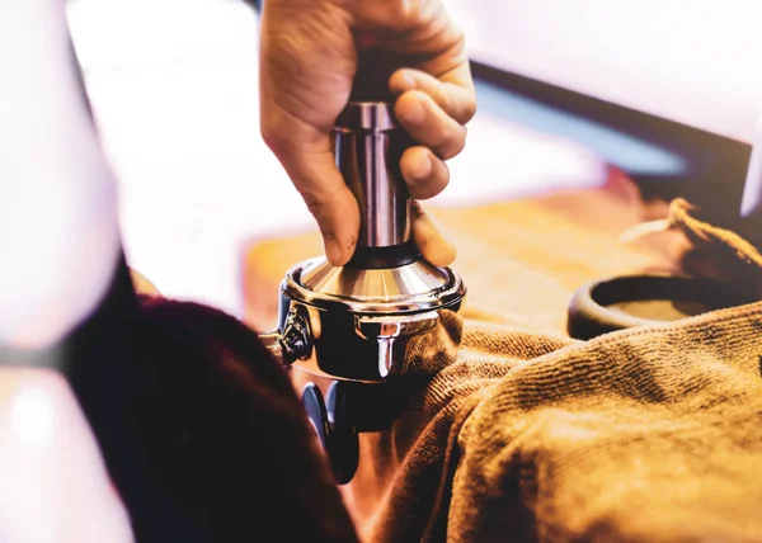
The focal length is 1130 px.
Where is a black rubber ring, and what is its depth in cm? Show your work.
Position in the image: (384, 256)
Endpoints: (347, 263), (419, 253)
Apparent span = √((419 - 347)² + (263 - 253)²) = 73 px
True span ≈ 2.8 cm
Distance = focal length × true span / apparent span = 1130 × 2.8 / 73 = 43.3 cm
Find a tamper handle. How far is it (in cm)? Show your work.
Position in the image: (375, 168)
Endpoints: (365, 53), (385, 267)
Apparent span = √((385 - 365)² + (267 - 53)²) = 215 px
True span ≈ 8.1 cm
Distance = focal length × true span / apparent span = 1130 × 8.1 / 215 = 42.6 cm
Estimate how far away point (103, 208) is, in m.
0.38
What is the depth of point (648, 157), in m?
0.65
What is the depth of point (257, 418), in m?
0.41
